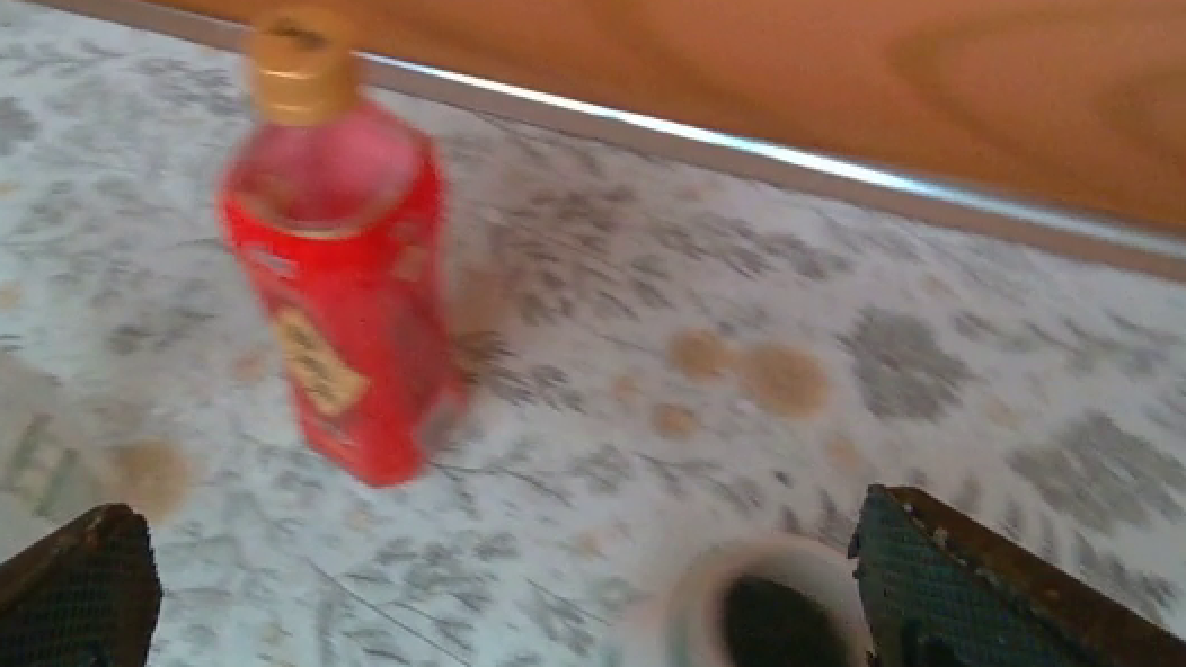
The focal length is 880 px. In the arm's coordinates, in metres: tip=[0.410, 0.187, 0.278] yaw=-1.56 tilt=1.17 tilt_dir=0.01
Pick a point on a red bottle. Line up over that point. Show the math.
Red bottle: pixel (332, 197)
Going straight down, the gripper lands: below the picture
Offset right in the picture ≈ -0.047 m
Offset up in the picture ≈ 0.135 m
Picture right, in the arm's axes = (cos(yaw), sin(yaw)) = (cos(-1.56), sin(-1.56)) = (0.011, -1.000)
Picture up, in the arm's axes = (-sin(yaw), cos(yaw)) = (1.000, 0.011)
Move = offset right * picture right + offset up * picture up = -0.047 * (0.011, -1.000) + 0.135 * (1.000, 0.011) = (0.134, 0.048) m
Goal = tip + move = (0.410, 0.187) + (0.134, 0.048) = (0.544, 0.235) m
Length of the move = sqrt(0.134^2 + 0.048^2) = 0.142 m
Lined up already (within 0.02 m)? 0.142 >= 0.02, so no
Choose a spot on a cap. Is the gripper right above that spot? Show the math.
Cap: pixel (301, 46)
Going straight down, the gripper lands: below the picture
Offset right in the picture ≈ -0.049 m
Offset up in the picture ≈ 0.148 m
Picture right, in the arm's axes = (cos(yaw), sin(yaw)) = (cos(-1.56), sin(-1.56)) = (0.011, -1.000)
Picture up, in the arm's axes = (-sin(yaw), cos(yaw)) = (1.000, 0.011)
Move = offset right * picture right + offset up * picture up = -0.049 * (0.011, -1.000) + 0.148 * (1.000, 0.011) = (0.147, 0.051) m
Goal = tip + move = (0.410, 0.187) + (0.147, 0.051) = (0.557, 0.238) m
Length of the move = sqrt(0.147^2 + 0.051^2) = 0.156 m
Lined up (within 0.02 m)? 0.156 >= 0.02, so no
